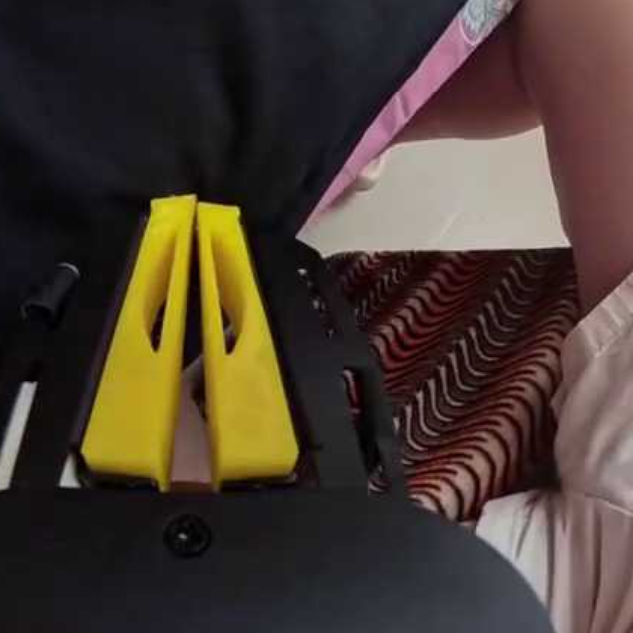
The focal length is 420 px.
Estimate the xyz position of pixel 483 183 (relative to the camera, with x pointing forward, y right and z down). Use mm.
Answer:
(954, 406, -289)

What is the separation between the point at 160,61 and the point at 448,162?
89.0 centimetres

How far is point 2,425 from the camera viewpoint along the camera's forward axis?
0.059 m

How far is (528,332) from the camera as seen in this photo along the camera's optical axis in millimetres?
314

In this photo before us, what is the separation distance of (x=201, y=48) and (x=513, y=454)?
301mm

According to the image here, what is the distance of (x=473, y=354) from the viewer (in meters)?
0.336

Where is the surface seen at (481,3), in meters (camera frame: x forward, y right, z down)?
(0.258, 0.142, -0.222)

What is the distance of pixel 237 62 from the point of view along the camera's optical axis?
145 millimetres

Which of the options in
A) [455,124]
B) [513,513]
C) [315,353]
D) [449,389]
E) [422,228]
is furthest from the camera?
[422,228]

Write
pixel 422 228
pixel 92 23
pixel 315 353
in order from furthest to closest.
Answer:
pixel 422 228
pixel 92 23
pixel 315 353

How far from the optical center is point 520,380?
29.3 centimetres

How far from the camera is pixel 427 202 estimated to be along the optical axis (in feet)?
2.896

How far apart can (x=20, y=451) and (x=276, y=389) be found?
45 millimetres

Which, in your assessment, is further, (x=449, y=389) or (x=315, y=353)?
(x=449, y=389)

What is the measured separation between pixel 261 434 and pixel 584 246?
304mm

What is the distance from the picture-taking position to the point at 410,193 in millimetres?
863

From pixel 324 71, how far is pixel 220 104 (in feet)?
0.172

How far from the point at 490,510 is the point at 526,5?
0.394 meters

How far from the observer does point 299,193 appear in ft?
0.635

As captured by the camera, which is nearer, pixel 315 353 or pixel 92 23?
pixel 315 353

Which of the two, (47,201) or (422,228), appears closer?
(47,201)

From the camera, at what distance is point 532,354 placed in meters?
0.299

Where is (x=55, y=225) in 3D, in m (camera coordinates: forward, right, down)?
(0.129, -0.093, -0.029)
